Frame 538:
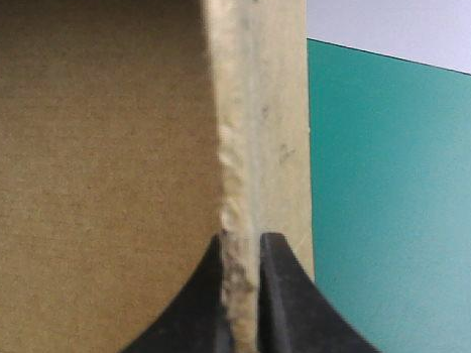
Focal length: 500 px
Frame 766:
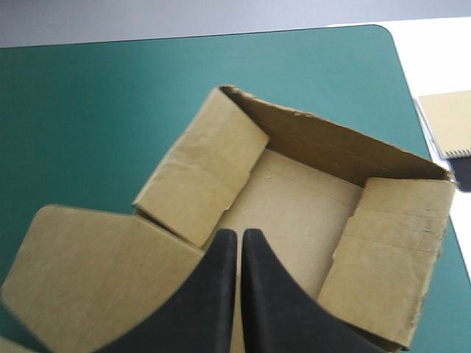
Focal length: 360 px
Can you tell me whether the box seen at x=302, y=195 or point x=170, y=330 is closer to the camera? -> point x=170, y=330
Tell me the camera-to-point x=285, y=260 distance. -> 458 millimetres
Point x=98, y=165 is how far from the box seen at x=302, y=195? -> 299 millimetres
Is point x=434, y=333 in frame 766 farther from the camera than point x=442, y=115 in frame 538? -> nope
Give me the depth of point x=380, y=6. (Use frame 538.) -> 1788 millimetres
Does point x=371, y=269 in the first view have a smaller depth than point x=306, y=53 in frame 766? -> yep
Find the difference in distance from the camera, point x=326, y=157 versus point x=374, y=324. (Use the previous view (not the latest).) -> 105 millimetres
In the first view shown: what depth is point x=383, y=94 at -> 585 millimetres
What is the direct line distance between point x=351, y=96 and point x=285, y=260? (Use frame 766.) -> 274 millimetres
